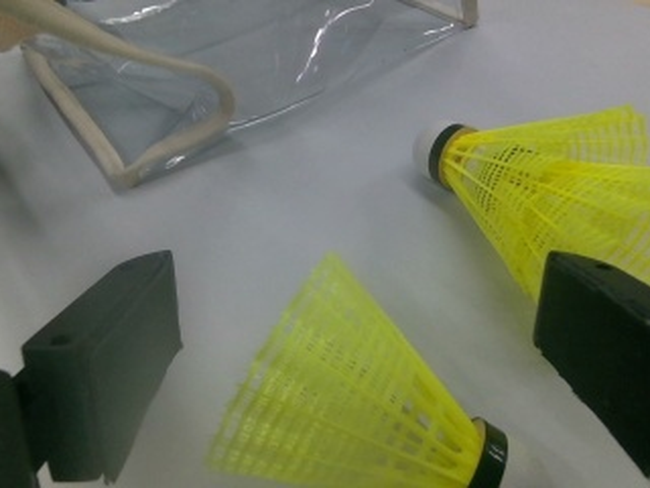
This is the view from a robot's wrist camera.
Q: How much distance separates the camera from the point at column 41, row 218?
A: 20.8 centimetres.
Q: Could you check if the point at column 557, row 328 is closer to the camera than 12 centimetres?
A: Yep.
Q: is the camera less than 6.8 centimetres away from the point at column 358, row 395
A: Nope.
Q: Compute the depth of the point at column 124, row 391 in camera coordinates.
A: 7.0 centimetres.
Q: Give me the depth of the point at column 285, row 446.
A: 9.2 centimetres.
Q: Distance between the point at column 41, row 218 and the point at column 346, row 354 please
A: 18.3 centimetres.
